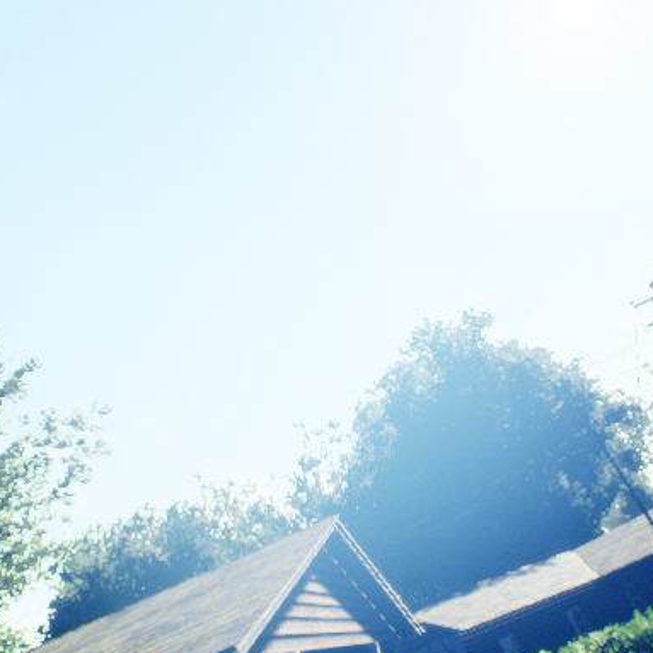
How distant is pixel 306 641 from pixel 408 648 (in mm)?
26552

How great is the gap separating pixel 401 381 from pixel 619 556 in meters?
34.1

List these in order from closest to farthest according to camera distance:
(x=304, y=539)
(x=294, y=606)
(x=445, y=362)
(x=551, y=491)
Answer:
(x=294, y=606), (x=304, y=539), (x=551, y=491), (x=445, y=362)

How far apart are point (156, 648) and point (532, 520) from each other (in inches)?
1693

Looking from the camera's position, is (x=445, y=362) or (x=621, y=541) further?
(x=445, y=362)

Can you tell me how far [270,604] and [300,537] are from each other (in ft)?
12.8

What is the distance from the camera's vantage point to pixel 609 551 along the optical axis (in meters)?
32.3

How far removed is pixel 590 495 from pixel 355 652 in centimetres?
4625

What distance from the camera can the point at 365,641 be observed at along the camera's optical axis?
37.9 ft

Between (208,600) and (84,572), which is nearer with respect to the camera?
(208,600)

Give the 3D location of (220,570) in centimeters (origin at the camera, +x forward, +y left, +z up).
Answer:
(1101, 208, -492)

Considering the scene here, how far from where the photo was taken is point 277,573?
7.97 metres

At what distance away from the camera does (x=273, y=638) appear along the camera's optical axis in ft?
25.1

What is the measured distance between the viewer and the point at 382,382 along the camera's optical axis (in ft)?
213

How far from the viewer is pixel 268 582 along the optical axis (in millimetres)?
7641

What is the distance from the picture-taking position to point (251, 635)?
19.7 feet

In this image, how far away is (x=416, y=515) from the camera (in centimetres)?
4921

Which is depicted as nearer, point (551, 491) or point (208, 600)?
point (208, 600)

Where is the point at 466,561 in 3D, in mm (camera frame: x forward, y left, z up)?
(45824, -11952, -20135)

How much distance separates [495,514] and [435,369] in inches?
585

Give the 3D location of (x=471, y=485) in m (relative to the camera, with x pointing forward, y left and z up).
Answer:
(47.12, -12.74, -14.04)

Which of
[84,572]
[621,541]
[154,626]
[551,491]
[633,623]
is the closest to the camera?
[154,626]

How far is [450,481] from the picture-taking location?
1885 inches
